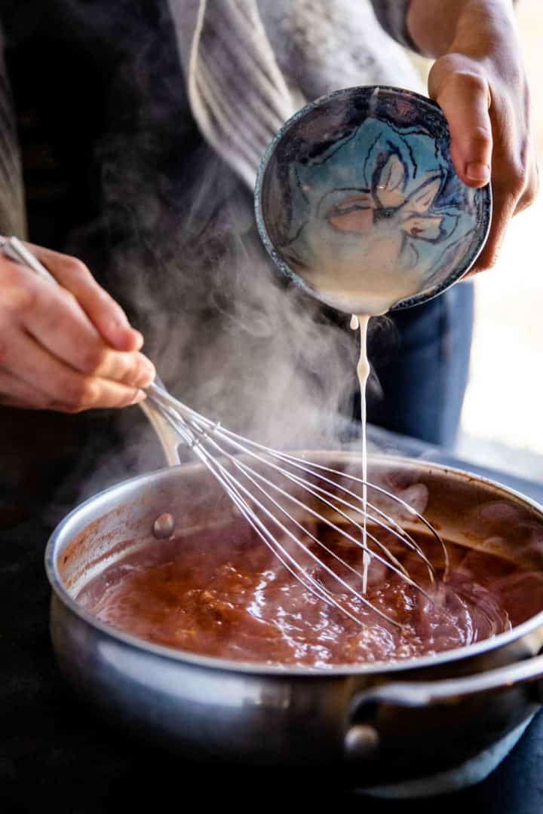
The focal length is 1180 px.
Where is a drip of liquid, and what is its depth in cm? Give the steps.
Position in the image: (363, 383)
Endpoints: (360, 314), (366, 590)
Apparent span = √((366 - 360)² + (590 - 314)²) = 276 px
Real span ≈ 14.0 cm
Depth = focal length × real span / apparent span = 1180 × 14.0 / 276 = 59.9 cm
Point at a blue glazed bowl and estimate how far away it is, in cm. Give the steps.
Position in the image: (369, 195)
Endpoints: (266, 151), (483, 243)
Apparent span = √((483 - 266)² + (243 - 151)²) = 236 px
Real span ≈ 11.5 cm
Depth = focal length × real span / apparent span = 1180 × 11.5 / 236 = 57.5 cm
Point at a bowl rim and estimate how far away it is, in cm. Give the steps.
Position in the image: (320, 102)
Endpoints: (270, 142), (477, 257)
Apparent span = √((477 - 270)² + (257 - 142)²) = 237 px
Real span ≈ 11.5 cm
Depth = focal length × real span / apparent span = 1180 × 11.5 / 237 = 57.3 cm
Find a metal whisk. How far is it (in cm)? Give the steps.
Position in the image: (288, 504)
Endpoints: (142, 404), (430, 597)
Apparent span = √((430 - 142)² + (597 - 404)²) = 347 px
Real span ≈ 18.4 cm
Depth = focal length × real span / apparent span = 1180 × 18.4 / 347 = 62.6 cm
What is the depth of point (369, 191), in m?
0.582
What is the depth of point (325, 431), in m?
0.762
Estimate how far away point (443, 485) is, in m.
0.636
